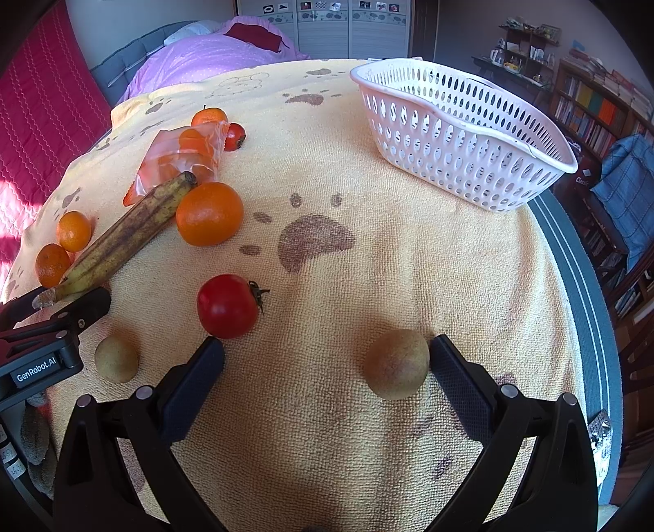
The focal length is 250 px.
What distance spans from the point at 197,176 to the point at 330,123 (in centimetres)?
14.2

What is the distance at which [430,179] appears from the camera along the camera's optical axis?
157 millimetres

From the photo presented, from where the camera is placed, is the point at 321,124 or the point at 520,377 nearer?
the point at 520,377

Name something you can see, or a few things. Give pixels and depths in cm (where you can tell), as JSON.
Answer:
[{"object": "paw-print towel", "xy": [368, 262], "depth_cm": 13.6}, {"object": "white basket", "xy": [469, 135]}, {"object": "red tomato", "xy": [227, 306], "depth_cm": 10.0}]

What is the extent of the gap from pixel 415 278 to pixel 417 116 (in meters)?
0.088

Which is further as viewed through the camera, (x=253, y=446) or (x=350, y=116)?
(x=350, y=116)

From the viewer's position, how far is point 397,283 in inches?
5.00

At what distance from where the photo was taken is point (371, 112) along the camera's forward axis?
0.138m

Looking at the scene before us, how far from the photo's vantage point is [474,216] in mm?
155

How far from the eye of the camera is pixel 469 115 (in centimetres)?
19.4

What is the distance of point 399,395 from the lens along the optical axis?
0.088m

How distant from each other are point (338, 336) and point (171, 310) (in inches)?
3.66

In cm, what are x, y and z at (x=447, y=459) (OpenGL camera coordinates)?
(5.4, -8.4, -7.6)

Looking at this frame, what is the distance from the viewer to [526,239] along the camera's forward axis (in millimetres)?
141

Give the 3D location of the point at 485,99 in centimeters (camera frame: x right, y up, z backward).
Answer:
(16.5, 17.2, -17.3)

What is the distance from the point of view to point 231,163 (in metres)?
0.195

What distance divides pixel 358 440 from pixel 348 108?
29.2cm

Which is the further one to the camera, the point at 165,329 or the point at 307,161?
the point at 307,161
